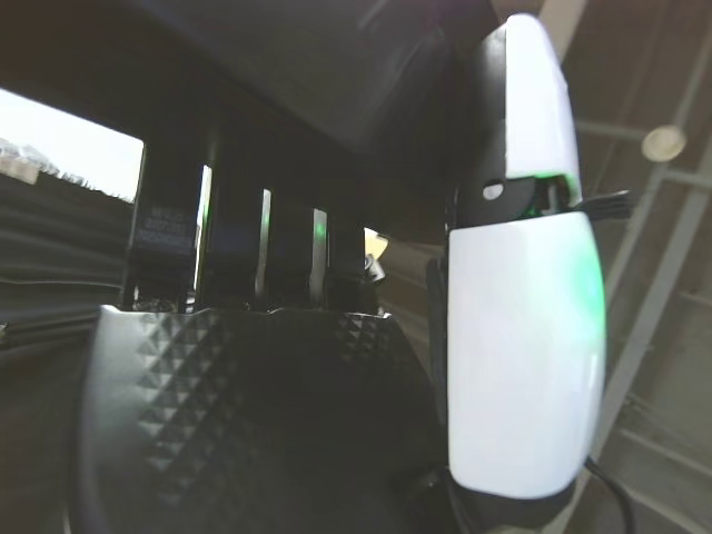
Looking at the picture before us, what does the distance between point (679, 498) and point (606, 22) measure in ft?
9.861

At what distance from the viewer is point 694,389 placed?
211.5 centimetres

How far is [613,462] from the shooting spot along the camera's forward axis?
218.2cm

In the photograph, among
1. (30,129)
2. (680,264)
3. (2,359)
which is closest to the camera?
(30,129)

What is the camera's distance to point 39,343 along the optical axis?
1.495 feet

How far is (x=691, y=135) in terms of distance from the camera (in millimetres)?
1925

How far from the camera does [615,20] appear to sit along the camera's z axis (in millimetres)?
2336

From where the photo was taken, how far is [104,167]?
318mm

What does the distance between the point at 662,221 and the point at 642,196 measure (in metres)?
0.211

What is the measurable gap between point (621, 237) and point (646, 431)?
1.173 meters

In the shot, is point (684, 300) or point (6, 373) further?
point (684, 300)

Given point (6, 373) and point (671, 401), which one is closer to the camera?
point (6, 373)

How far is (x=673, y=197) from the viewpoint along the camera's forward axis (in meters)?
1.954

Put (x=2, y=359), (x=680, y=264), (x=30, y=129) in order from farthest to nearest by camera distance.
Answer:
(x=680, y=264), (x=2, y=359), (x=30, y=129)

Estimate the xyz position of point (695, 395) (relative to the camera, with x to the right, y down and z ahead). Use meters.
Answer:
(1.933, 0.600, 2.113)

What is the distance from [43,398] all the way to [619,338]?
2.466 metres

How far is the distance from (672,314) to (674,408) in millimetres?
560

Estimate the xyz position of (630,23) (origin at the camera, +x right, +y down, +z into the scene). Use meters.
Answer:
(1.697, -1.744, 2.299)

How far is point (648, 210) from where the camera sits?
6.339ft

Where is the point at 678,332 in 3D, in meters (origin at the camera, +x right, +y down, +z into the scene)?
(1.822, 0.226, 2.122)

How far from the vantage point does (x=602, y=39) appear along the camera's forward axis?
235.9 centimetres

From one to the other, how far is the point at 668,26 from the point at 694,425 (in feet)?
8.012

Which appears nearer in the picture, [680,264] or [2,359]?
[2,359]
